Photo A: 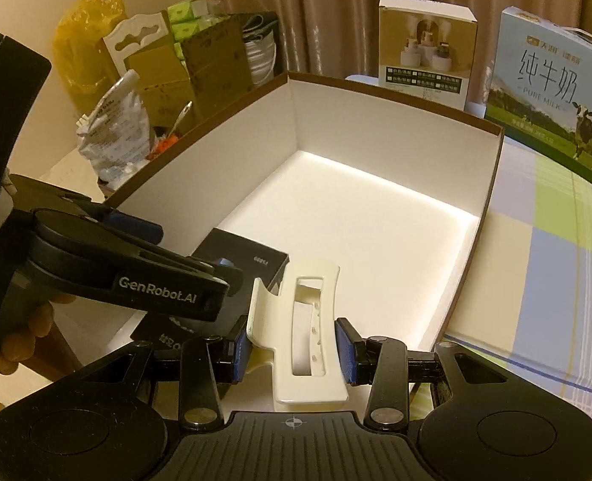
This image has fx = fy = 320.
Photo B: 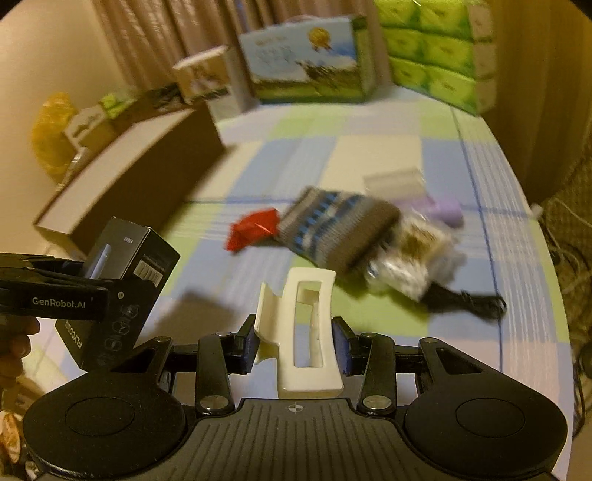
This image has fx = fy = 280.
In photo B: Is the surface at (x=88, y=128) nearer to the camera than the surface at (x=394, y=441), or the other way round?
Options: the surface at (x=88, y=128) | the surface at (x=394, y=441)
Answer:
the surface at (x=394, y=441)
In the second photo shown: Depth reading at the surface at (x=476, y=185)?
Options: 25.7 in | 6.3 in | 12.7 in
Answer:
12.7 in
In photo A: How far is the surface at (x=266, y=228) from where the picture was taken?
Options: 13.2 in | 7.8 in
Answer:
13.2 in
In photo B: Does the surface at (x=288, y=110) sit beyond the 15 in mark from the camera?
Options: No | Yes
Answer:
Yes
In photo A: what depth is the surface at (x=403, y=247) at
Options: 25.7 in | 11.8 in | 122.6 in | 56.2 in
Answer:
11.8 in
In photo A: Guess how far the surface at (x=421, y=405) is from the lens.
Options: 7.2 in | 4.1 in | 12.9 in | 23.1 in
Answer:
7.2 in
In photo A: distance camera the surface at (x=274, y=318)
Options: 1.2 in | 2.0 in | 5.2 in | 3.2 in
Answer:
5.2 in
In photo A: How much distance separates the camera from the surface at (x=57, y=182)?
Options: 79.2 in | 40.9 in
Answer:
40.9 in
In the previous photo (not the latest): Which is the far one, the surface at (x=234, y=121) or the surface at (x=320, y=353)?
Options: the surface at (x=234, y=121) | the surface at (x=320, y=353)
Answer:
the surface at (x=234, y=121)
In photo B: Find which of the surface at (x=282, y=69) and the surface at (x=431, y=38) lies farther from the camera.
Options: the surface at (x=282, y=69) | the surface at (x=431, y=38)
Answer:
the surface at (x=282, y=69)
